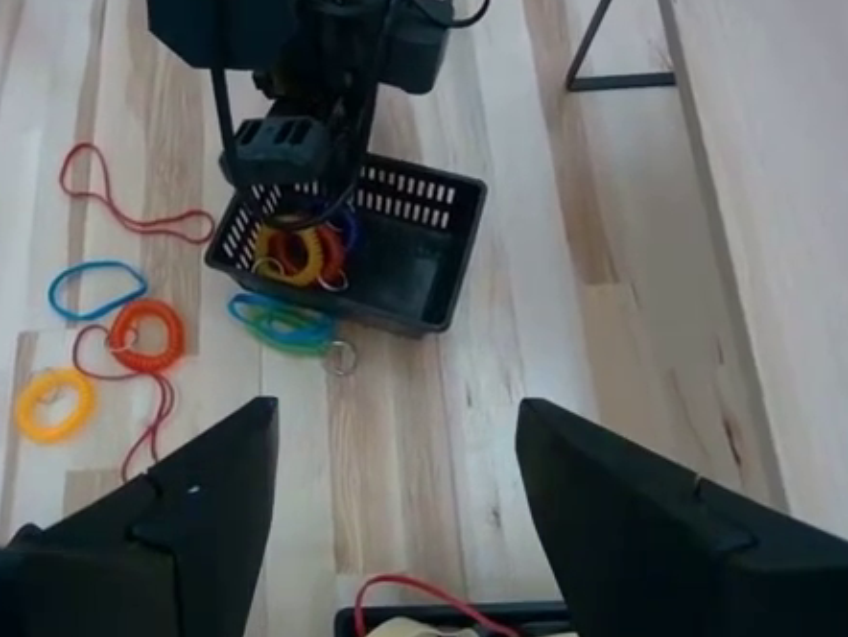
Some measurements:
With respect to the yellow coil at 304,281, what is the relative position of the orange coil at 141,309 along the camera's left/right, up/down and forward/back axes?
Left by 4.6 inches, down by 0.8 inches, forward by 0.9 inches.
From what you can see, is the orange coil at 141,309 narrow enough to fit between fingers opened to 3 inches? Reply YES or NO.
YES.
